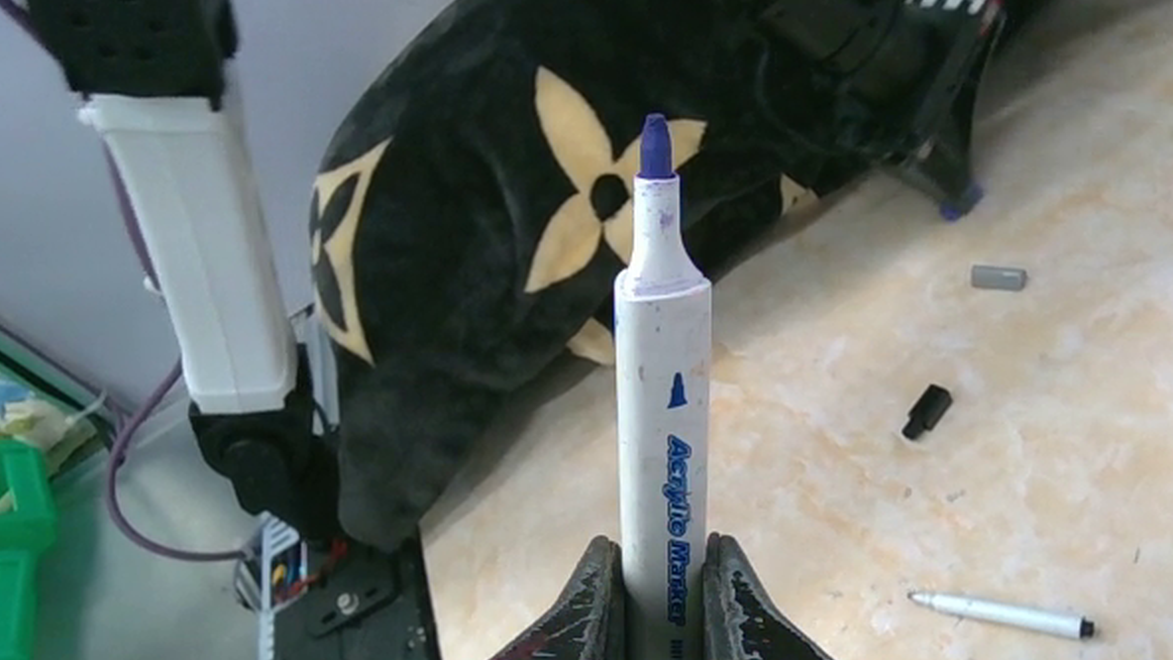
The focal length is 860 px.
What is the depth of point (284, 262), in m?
0.810
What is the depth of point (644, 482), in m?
0.116
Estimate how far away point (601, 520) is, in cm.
54.2
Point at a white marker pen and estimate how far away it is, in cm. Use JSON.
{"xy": [662, 292], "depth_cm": 10.5}
